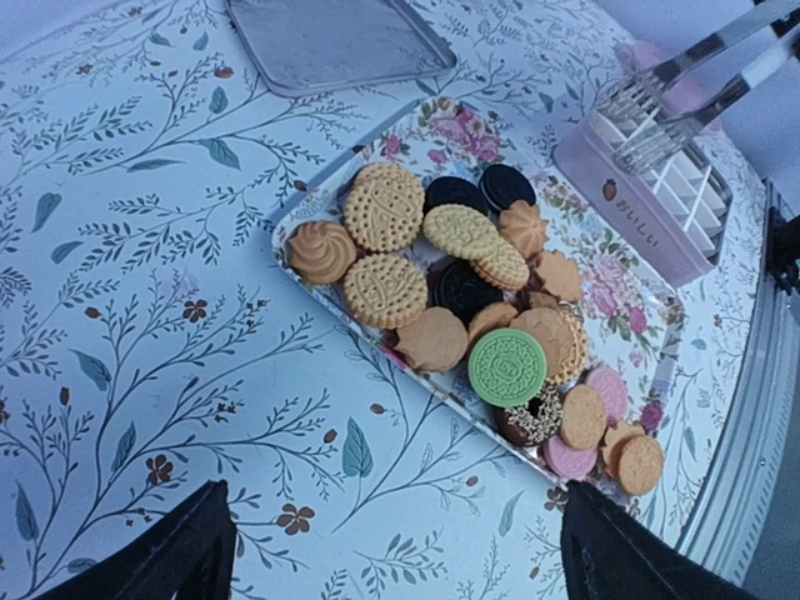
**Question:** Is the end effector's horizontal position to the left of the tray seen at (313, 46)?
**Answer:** no

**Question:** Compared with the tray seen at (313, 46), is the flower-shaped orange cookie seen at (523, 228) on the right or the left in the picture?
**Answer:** right

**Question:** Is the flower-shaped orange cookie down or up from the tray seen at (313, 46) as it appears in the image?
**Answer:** down

